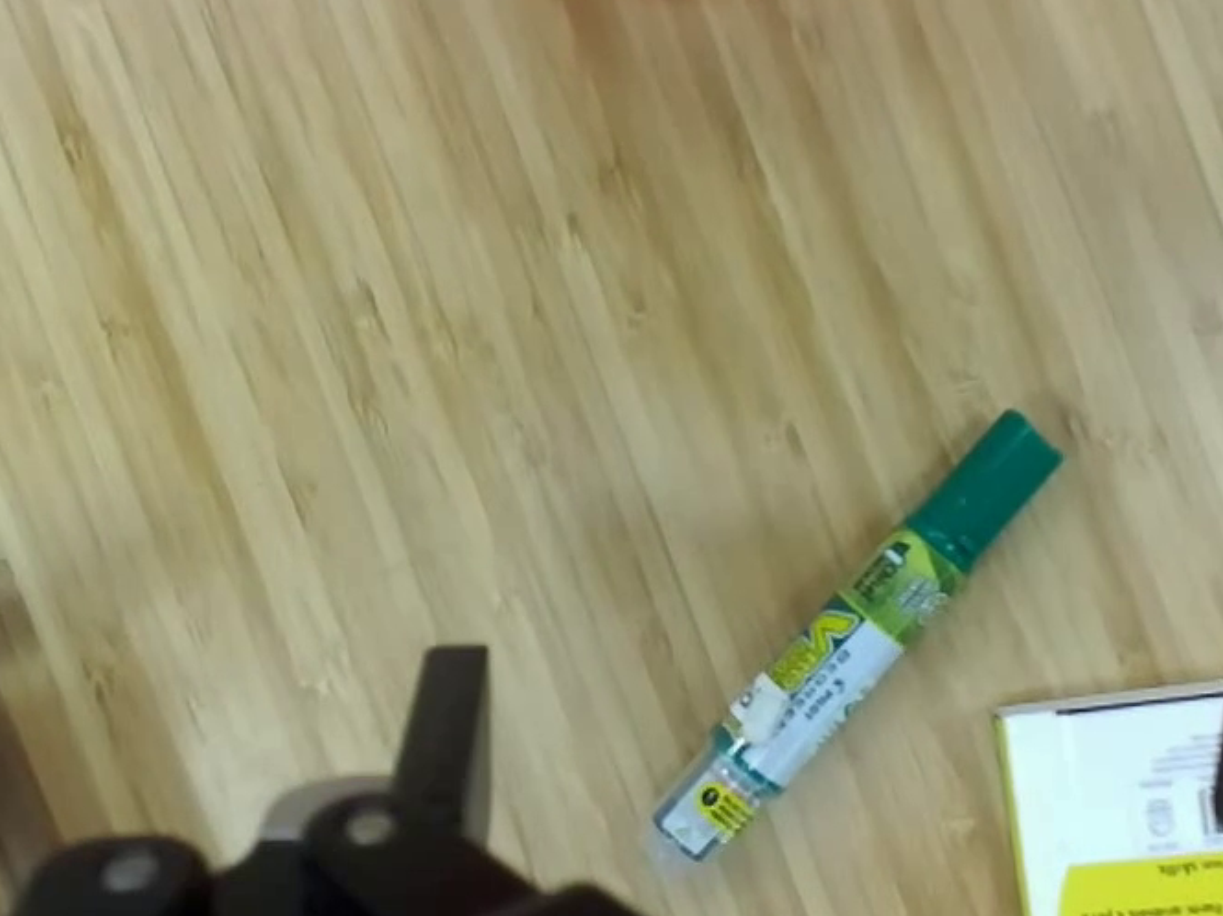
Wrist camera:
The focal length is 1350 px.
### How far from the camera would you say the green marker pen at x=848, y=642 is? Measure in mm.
Around 306 mm.

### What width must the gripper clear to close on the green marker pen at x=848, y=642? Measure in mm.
It measures about 20 mm.

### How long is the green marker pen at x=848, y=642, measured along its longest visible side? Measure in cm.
12.7 cm, roughly.

